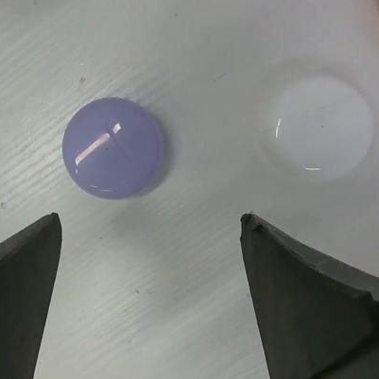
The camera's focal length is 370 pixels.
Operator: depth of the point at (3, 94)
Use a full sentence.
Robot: Seen from the camera, the point at (3, 94) lies at a depth of 18.7 centimeters.
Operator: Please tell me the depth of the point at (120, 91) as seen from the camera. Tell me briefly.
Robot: The depth of the point at (120, 91) is 18.5 centimeters.
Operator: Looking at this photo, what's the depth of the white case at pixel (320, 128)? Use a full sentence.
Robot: The white case at pixel (320, 128) sits 16.4 centimeters from the camera.
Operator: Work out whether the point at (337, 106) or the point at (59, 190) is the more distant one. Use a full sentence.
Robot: Measured from the camera, the farther of the point at (337, 106) and the point at (59, 190) is the point at (59, 190).
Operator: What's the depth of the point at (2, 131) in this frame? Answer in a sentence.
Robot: The distance between the camera and the point at (2, 131) comes out to 18.9 centimeters.
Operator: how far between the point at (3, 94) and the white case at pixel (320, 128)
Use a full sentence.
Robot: The straight-line distance between the point at (3, 94) and the white case at pixel (320, 128) is 15.9 centimeters.
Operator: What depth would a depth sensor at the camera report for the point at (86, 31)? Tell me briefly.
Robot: The point at (86, 31) sits 18.3 centimeters from the camera.
